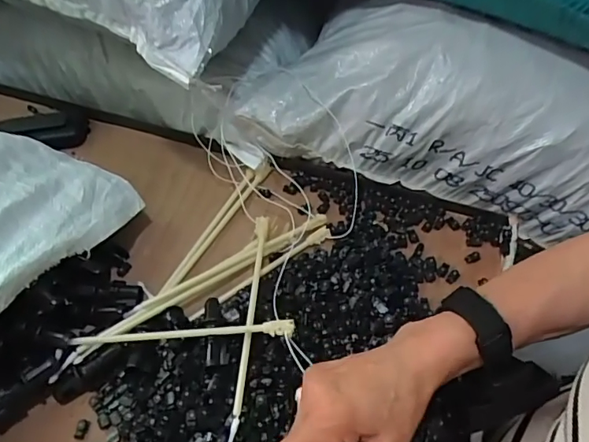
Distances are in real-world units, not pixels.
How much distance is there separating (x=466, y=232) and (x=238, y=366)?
0.876ft

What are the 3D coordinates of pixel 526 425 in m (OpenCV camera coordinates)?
(0.174, 0.154, 0.367)

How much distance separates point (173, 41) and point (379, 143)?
0.239 metres

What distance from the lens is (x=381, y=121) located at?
1.775 ft

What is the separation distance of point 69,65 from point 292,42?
0.963 feet

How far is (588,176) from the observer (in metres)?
0.550

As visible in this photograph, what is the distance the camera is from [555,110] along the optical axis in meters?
0.535

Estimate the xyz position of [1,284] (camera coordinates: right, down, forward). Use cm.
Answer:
(-23.4, 5.1, 40.2)

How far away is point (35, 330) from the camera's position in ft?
1.434

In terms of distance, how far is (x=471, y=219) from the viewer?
51.5 cm

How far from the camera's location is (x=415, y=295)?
0.465 m

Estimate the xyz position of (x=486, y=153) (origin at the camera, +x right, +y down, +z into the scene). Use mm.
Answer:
(214, -75, 547)

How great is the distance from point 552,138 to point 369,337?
310 millimetres

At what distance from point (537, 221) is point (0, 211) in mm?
569

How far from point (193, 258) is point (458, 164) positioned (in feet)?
1.032

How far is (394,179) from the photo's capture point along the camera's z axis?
1.922ft

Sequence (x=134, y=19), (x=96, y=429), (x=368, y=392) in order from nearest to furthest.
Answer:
(x=368, y=392), (x=96, y=429), (x=134, y=19)

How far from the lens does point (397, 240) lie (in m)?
0.505

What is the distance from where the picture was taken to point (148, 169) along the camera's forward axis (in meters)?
0.599

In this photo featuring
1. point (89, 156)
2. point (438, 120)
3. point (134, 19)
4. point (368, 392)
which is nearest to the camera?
point (368, 392)

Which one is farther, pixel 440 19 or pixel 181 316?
pixel 440 19

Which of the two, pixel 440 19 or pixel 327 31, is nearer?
pixel 440 19

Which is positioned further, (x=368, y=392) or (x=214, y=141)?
(x=214, y=141)
